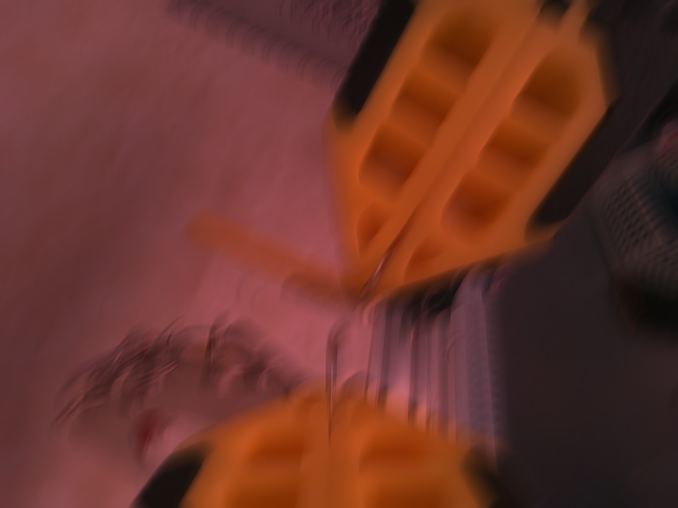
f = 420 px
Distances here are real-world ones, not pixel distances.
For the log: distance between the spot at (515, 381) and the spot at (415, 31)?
40.6 cm
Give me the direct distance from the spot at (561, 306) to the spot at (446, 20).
50.7 cm
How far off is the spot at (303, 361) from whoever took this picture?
34.1 cm
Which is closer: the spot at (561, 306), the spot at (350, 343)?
the spot at (350, 343)
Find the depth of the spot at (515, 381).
40.8 cm
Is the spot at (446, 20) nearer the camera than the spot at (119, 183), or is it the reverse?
the spot at (446, 20)
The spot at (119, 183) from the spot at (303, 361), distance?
22.9 cm
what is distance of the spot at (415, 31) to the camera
7.6 cm
